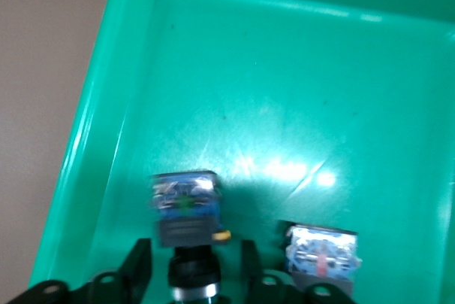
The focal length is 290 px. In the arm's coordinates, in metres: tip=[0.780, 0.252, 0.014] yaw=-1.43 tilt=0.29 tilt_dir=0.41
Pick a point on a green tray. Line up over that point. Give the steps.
Green tray: at (300, 83)
Spot straight below the gripper: (197, 256)
Offset right in the picture ~ 0.067 m
Offset up in the picture ~ 0.107 m
Picture right, in the arm's axes = (cos(yaw), sin(yaw)) = (cos(-1.43), sin(-1.43)) = (0.140, -0.990)
Picture up, in the arm's axes = (-sin(yaw), cos(yaw)) = (0.990, 0.140)
Move = offset right * picture right + offset up * picture up = 0.067 * (0.140, -0.990) + 0.107 * (0.990, 0.140) = (0.115, -0.051) m
New position = tip + move = (0.780, 0.252) + (0.115, -0.051) = (0.895, 0.201) m
Length of the move = sqrt(0.115**2 + (-0.051)**2) = 0.126 m
Already lined up (within 0.02 m)? 0.126 >= 0.02, so no
